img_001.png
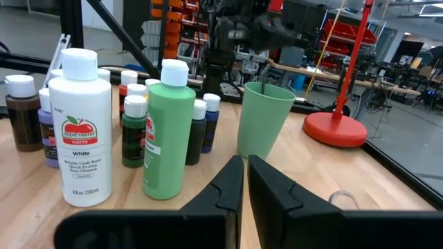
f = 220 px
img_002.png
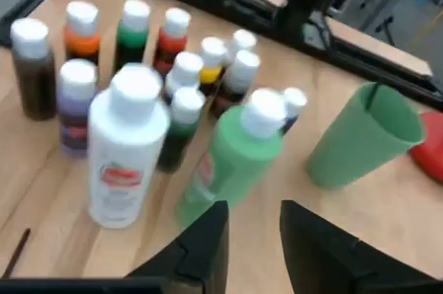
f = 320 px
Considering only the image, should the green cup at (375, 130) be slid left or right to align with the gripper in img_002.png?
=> left
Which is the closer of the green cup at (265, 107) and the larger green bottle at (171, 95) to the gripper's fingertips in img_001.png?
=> larger green bottle
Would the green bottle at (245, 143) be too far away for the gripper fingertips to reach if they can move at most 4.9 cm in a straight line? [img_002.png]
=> yes
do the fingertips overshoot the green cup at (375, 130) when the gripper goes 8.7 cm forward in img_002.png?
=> no
